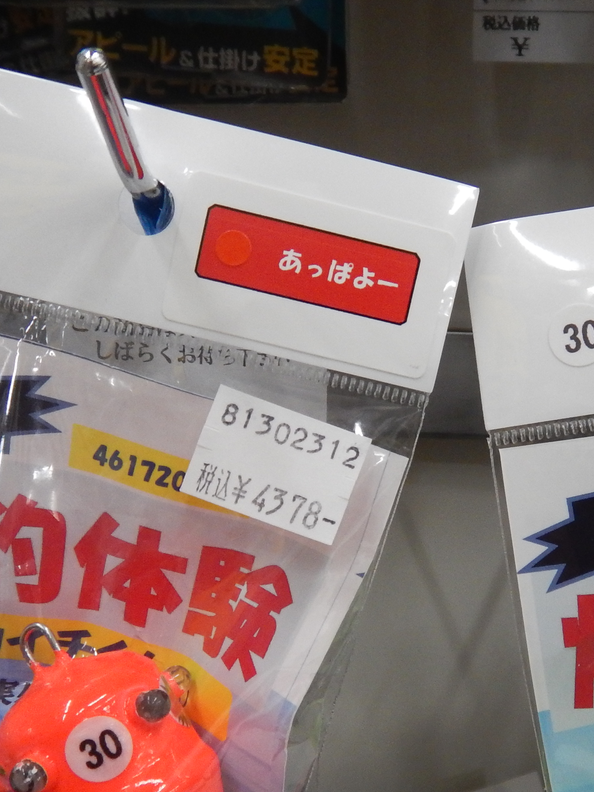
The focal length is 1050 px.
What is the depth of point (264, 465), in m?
0.15
